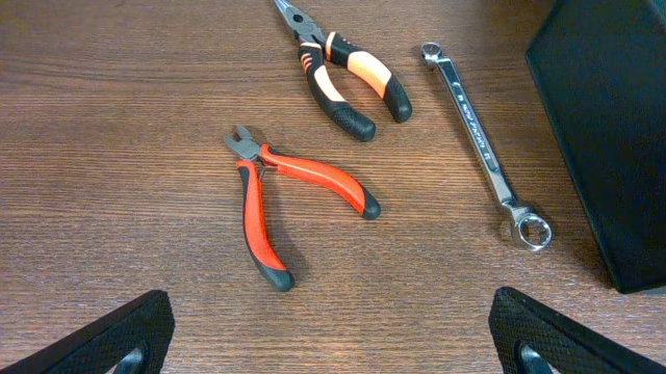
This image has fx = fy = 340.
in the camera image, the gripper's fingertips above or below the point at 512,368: above
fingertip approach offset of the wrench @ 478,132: 13.8cm
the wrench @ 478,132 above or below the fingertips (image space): above
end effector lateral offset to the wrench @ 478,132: right by 9.2cm
